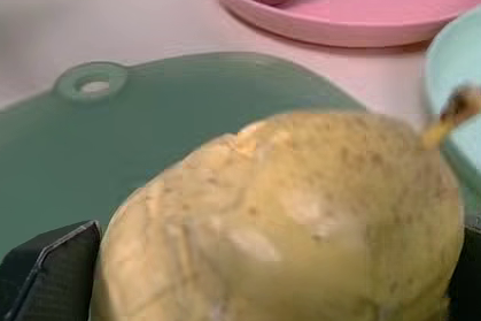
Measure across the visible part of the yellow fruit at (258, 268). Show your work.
Actual size ~ 6.3 cm
Edges: (102, 244), (447, 299)
Apparent size = sqrt((447 - 102)**2 + (299 - 244)**2) = 349 px
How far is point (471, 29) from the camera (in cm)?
23.4
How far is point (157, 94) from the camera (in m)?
0.23
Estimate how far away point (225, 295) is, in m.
0.07
